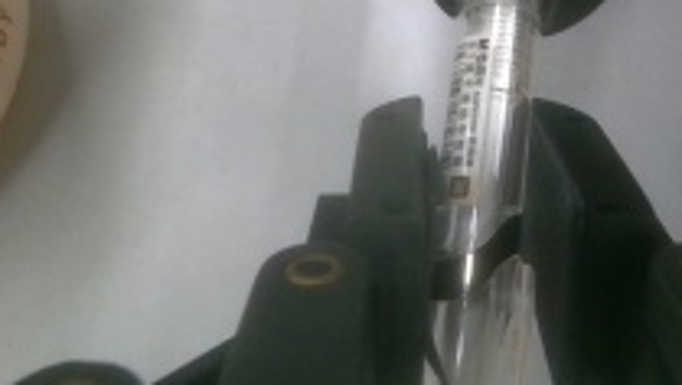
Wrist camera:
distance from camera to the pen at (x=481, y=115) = 84 mm
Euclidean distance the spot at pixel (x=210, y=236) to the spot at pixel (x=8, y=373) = 41 mm
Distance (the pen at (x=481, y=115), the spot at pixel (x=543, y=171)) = 10 mm
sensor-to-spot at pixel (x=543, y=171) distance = 83 mm
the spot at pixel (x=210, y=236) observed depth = 138 mm
